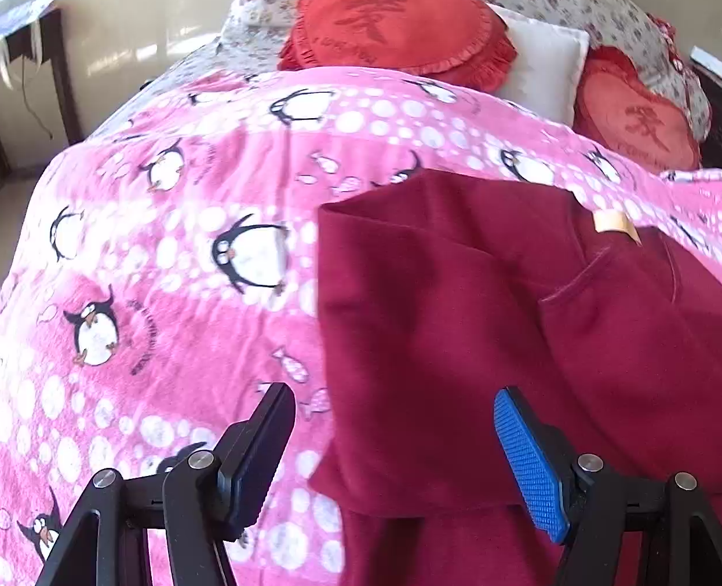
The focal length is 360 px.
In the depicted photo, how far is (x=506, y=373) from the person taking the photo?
6.59 inches

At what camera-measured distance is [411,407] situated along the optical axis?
0.153 meters

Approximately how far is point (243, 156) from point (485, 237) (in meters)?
0.173

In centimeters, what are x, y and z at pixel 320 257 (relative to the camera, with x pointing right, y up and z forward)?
(-2.0, 1.8, 17.6)

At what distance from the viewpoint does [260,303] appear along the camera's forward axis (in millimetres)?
203

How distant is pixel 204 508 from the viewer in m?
0.060

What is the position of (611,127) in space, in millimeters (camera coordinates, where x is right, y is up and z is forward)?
(540, 376, 584)

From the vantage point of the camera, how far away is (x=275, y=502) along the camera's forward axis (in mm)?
152

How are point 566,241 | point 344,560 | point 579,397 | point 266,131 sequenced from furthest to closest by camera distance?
point 266,131 → point 566,241 → point 579,397 → point 344,560

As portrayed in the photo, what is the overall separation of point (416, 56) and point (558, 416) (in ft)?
1.812

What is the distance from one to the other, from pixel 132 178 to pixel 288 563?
281 millimetres

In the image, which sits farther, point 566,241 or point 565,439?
point 566,241

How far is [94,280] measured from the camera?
0.649ft

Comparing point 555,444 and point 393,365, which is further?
point 393,365

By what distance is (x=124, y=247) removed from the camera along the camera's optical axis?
0.685ft

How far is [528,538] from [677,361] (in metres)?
0.154

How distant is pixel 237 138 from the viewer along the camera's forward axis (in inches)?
9.52

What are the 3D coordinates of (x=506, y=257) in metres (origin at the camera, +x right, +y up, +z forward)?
(0.084, 0.021, 0.195)

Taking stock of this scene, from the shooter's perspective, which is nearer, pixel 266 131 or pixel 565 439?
pixel 565 439

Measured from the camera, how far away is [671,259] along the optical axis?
0.202 metres

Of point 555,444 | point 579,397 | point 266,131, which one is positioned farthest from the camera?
point 266,131

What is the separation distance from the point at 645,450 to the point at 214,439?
24.3 centimetres

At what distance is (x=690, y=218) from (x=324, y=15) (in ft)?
2.176
